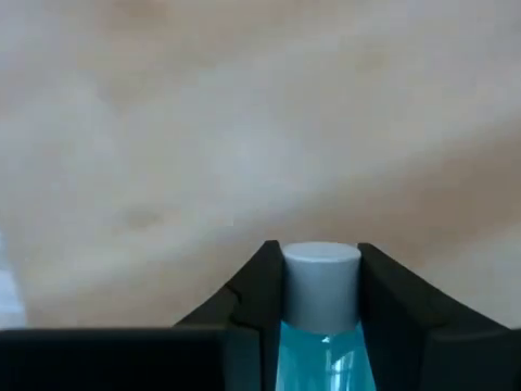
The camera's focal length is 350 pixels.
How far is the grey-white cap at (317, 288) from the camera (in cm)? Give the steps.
Physical span ≈ 1.8 cm
Opposite edges: (287, 288), (356, 288)
Apparent span = 356 - 287 = 69 px
Depth = focal length × physical span / apparent span = 350 × 1.8 / 69 = 9.1 cm
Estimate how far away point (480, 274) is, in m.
0.14
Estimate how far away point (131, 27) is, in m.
0.16
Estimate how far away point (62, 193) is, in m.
0.16
